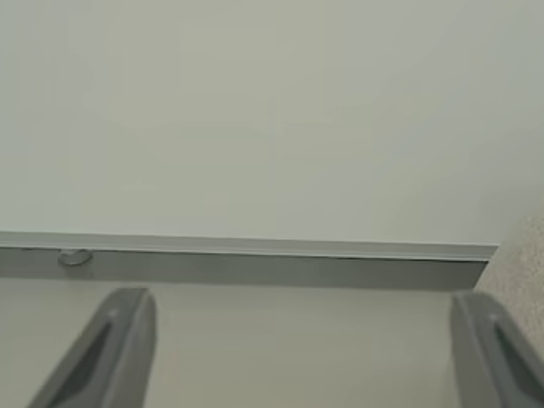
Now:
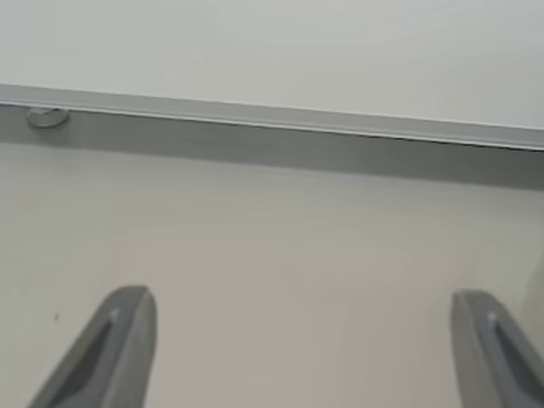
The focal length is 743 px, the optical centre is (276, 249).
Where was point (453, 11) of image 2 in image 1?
[390, 162]
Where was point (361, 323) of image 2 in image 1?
[339, 405]
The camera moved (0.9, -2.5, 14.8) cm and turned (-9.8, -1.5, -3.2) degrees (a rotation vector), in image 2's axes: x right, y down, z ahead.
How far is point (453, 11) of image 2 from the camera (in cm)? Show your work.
In image 1: (390, 162)
Lens distortion: small
Corrected for the turn = (390, 162) rotated by (9.8, 1.5, 3.2) degrees = (423, 36)
Disparity in x = 423 − 453 = -30 px
Pixels from centre = 423 − 276 = 147 px
Depth = (focal length × move right − pixels from centre × move ahead) ÷ disparity = (743 × 0.9 − 147 × 14.8) ÷ (-30) = (668.7 − 2175.6) ÷ (-30) = -1506.9 ÷ (-30) = 50.2 cm
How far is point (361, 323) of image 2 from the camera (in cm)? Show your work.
In image 1: (339, 405)
Lens distortion: small
Corrected for the turn = (339, 405) rotated by (9.8, 1.5, 3.2) degrees = (352, 280)
Disparity in y = 280 − 323 = -43 px
Pixels from centre = 280 − 249 = 31 px
Depth = (focal length × move down − pixels from centre × move ahead) ÷ disparity = (743 × (-2.5) − 31 × 14.8) ÷ (-43) = (-1857.5 − 458.8) ÷ (-43) = -2316.3 ÷ (-43) = 53.9 cm
